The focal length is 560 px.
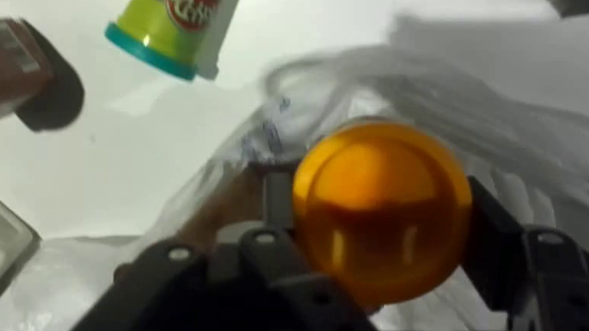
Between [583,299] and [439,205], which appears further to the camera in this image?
[439,205]

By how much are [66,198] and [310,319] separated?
0.290 metres

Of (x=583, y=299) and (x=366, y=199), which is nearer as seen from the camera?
(x=583, y=299)

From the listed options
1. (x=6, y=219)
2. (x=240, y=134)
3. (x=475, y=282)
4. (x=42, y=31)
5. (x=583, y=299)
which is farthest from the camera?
(x=6, y=219)

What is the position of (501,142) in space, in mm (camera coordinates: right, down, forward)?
(98, -11, 272)

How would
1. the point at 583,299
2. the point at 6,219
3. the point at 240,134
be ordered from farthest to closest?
the point at 6,219
the point at 240,134
the point at 583,299

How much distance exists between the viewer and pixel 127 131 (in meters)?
0.328

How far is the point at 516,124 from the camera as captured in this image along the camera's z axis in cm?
27.0

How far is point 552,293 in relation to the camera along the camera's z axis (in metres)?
0.101

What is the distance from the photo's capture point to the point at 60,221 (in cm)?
34.9

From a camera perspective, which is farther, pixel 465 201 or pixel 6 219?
pixel 6 219

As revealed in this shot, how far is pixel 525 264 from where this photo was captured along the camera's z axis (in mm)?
119

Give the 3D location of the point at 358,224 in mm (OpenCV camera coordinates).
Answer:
(18, 16, 159)

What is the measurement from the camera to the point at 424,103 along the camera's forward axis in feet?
0.866

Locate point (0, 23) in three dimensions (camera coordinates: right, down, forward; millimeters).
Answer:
(-155, -75, 286)

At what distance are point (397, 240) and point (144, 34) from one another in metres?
0.164

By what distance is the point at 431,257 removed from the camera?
0.157 metres

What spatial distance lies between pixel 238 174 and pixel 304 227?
5.30 inches

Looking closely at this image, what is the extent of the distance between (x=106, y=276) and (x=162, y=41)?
0.536 feet

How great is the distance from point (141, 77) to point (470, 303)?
0.228 m

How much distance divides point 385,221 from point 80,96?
0.755 ft

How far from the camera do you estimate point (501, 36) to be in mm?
297

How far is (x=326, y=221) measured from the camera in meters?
0.158
